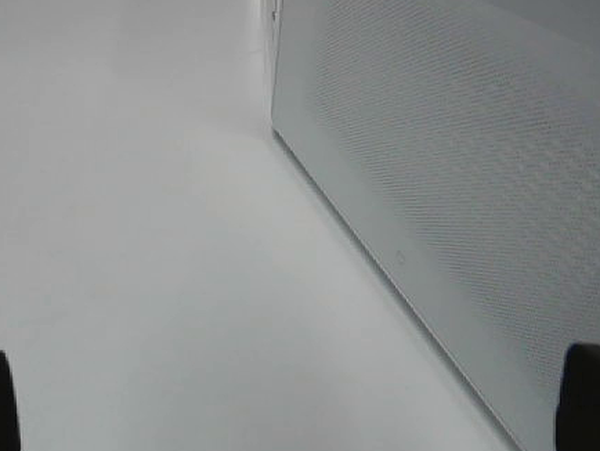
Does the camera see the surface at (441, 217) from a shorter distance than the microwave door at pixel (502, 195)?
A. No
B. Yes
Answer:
A. No
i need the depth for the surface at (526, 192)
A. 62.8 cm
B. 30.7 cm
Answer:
B. 30.7 cm
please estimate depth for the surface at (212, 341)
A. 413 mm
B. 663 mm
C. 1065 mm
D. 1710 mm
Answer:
A. 413 mm
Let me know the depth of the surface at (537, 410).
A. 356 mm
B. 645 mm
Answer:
A. 356 mm
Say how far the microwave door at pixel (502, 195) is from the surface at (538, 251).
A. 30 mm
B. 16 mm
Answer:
A. 30 mm
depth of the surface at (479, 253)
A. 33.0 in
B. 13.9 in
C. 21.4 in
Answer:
B. 13.9 in
